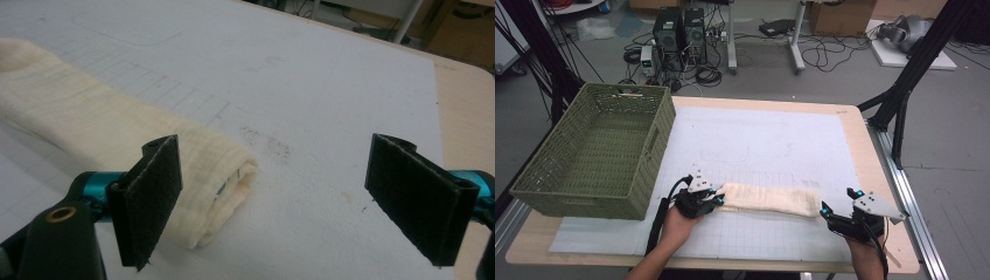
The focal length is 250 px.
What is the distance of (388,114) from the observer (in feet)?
0.861

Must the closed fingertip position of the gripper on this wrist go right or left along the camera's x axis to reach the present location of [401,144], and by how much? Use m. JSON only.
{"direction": "right", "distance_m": 0.048}

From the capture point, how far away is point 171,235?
14.0 centimetres

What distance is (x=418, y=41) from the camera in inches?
83.75

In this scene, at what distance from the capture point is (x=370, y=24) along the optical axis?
7.488ft

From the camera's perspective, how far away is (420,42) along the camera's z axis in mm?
2084

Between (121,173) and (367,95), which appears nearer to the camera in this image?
(121,173)

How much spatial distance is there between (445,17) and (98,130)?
2.352 metres

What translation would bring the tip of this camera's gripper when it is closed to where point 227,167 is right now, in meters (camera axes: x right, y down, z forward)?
(-0.021, 0.011, 0.045)

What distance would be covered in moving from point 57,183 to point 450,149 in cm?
33.0

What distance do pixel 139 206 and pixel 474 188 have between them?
91 millimetres

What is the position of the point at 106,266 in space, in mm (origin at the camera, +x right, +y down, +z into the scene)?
(-77, 70, 138)

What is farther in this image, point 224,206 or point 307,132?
point 307,132

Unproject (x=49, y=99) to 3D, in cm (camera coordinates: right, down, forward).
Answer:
(-15.9, -3.3, 20.2)

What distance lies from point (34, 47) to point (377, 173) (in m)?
0.316

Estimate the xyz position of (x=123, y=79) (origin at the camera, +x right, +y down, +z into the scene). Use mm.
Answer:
(-127, -61, 258)

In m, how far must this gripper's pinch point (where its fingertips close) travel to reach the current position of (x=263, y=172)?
0.084

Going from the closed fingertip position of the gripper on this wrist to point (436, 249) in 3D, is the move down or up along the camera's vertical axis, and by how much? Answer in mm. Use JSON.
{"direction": "down", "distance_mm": 26}

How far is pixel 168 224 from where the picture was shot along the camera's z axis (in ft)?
0.458

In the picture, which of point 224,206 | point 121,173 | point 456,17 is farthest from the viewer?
point 456,17

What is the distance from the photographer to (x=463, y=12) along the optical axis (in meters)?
1.707

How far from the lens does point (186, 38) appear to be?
1.098 feet

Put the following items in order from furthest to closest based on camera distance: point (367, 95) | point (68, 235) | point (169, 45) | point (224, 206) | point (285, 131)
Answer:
point (169, 45) > point (367, 95) > point (285, 131) > point (224, 206) > point (68, 235)

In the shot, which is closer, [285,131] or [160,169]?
[160,169]

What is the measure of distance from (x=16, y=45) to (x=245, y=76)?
227mm

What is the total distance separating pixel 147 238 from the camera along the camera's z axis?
0.257 ft

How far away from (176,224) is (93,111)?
4.80 inches
